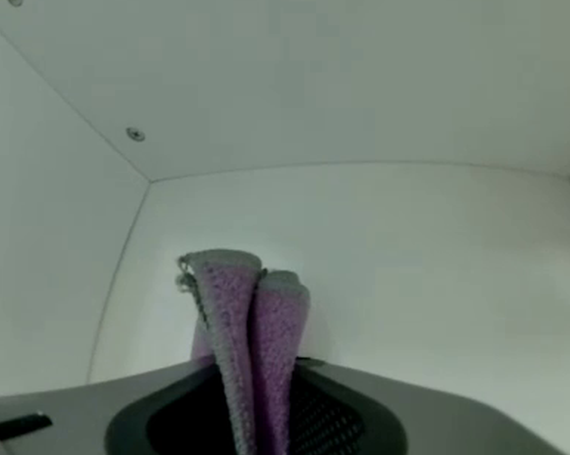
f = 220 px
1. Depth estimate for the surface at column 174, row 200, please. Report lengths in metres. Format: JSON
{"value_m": 0.173}
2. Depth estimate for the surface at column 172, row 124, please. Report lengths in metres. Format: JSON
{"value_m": 0.140}
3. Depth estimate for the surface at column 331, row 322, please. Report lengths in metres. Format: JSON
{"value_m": 0.108}
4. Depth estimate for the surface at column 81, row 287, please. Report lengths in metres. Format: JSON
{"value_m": 0.126}
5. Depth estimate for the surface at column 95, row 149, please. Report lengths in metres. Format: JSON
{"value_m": 0.139}
